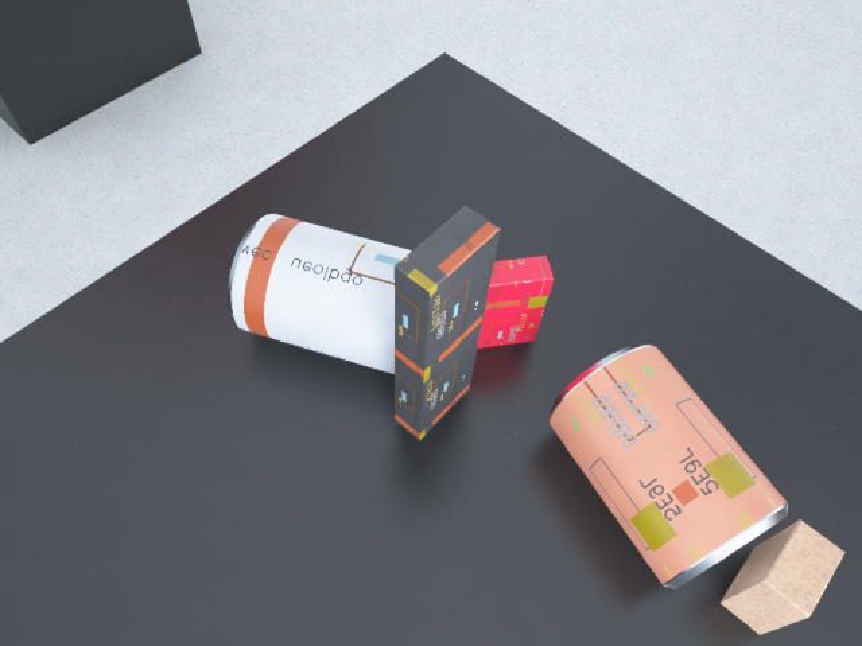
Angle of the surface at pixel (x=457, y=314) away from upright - 0 deg
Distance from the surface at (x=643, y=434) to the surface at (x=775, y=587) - 3.6 inches
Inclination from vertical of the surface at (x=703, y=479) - 79 deg
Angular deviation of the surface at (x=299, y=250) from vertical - 87 deg
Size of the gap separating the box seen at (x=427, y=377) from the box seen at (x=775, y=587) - 7.1 inches
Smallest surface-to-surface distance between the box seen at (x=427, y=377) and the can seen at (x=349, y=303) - 0.3 inches
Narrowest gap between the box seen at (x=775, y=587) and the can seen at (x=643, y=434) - 0.2 inches
